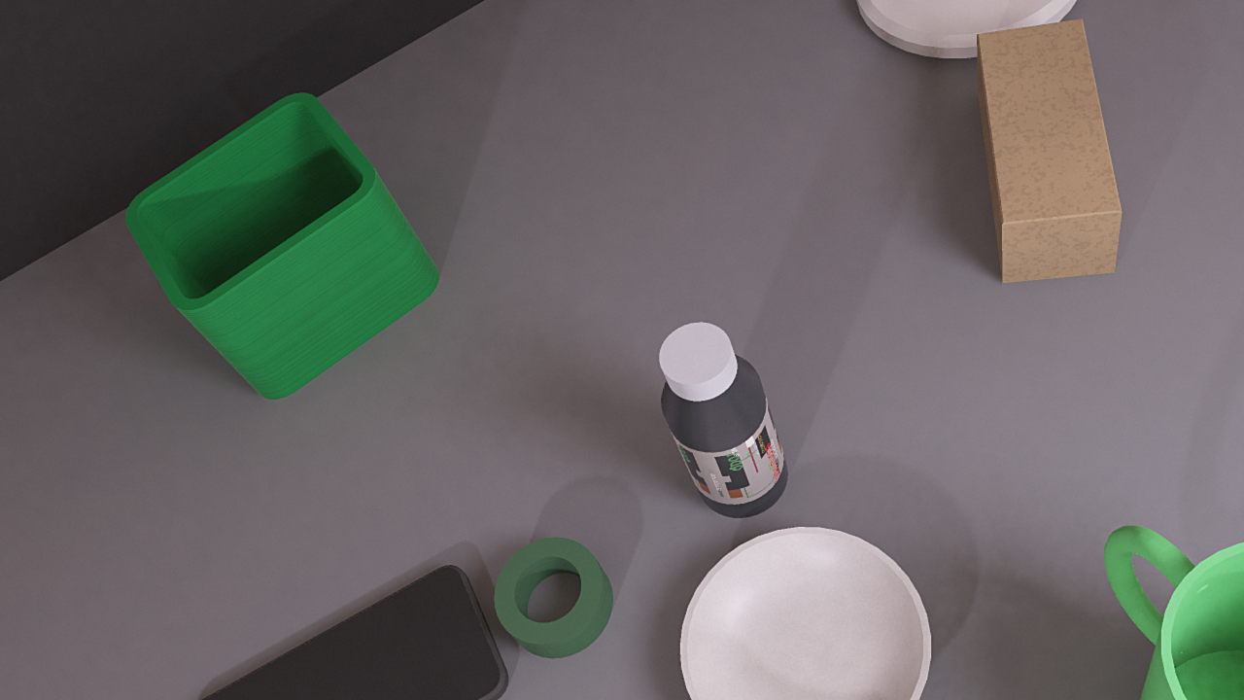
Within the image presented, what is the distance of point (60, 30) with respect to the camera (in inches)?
27.85

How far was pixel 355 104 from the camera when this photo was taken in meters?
0.81

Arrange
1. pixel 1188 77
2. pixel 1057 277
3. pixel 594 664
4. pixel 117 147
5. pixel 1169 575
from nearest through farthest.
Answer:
pixel 1169 575 → pixel 594 664 → pixel 1057 277 → pixel 1188 77 → pixel 117 147

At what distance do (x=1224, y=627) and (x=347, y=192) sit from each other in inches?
20.81

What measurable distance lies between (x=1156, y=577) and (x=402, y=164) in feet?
1.61

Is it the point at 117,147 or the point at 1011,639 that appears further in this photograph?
the point at 117,147

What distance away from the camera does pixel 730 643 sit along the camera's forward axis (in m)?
0.53

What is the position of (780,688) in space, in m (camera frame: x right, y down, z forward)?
(0.068, 0.144, 0.515)

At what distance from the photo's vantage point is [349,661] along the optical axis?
570 millimetres

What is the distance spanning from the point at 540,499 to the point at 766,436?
13.2 cm

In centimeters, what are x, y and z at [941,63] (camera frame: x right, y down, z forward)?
(18.2, -16.3, 69.1)

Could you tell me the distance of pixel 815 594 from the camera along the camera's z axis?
0.53 m

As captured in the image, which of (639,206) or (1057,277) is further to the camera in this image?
(639,206)

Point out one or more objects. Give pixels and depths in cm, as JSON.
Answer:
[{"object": "mug", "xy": [1193, 612], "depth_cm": 43.1}]

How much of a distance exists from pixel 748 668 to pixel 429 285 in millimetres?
293

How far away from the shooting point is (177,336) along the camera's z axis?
72.9 cm

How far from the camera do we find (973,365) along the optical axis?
1.904ft

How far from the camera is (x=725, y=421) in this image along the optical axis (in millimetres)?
502
